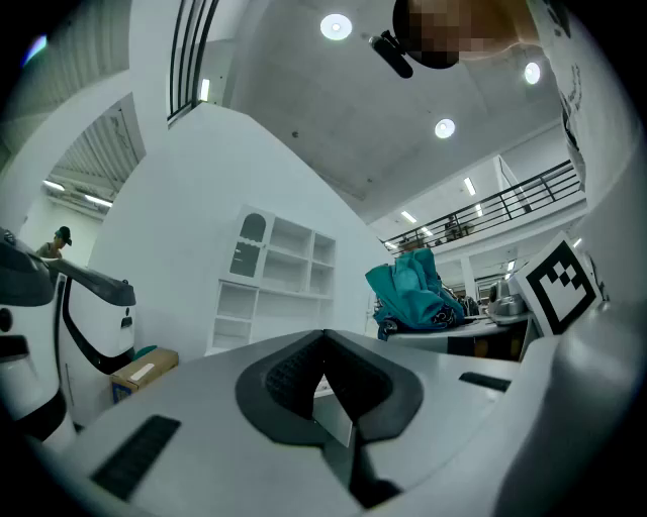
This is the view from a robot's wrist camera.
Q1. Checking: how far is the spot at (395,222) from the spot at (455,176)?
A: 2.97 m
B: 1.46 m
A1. A

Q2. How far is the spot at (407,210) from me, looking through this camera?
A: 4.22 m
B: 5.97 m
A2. B

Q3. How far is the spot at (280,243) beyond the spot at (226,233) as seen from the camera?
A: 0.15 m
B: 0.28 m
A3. B

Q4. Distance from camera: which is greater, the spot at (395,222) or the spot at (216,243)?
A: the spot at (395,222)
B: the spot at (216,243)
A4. A

